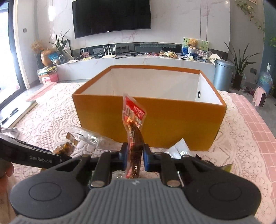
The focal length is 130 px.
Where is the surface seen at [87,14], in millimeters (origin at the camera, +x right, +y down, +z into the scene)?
(-726, -1497, 1359)

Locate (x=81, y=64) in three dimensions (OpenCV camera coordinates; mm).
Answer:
(-821, -772, 1715)

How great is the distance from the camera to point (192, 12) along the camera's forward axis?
118.6 cm

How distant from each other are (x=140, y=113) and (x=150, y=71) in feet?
0.897

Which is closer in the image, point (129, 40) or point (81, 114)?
point (81, 114)

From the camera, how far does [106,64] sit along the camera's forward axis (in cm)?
166.6

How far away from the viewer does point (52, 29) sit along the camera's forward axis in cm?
160.4

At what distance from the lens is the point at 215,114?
0.190m

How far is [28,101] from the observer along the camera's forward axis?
498 mm

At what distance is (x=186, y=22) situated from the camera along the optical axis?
1301 mm

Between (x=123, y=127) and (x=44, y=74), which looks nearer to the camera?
(x=123, y=127)

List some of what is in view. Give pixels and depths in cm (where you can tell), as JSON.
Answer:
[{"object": "orange box", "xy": [172, 124], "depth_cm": 22.0}, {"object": "TV", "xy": [112, 15], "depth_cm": 135.0}, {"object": "snack bag", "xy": [65, 146], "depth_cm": 18.8}, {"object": "red packet", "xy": [133, 130], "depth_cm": 12.9}, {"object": "white packet", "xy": [179, 149], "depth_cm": 22.0}, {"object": "cluttered counter", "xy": [138, 61]}]

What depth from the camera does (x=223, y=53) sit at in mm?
1417

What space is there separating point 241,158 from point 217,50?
1.852 m

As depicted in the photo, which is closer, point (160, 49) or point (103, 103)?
point (103, 103)

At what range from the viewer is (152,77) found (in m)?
0.385

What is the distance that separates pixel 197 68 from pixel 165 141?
5.038 feet

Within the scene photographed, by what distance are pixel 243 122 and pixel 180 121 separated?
0.927 feet
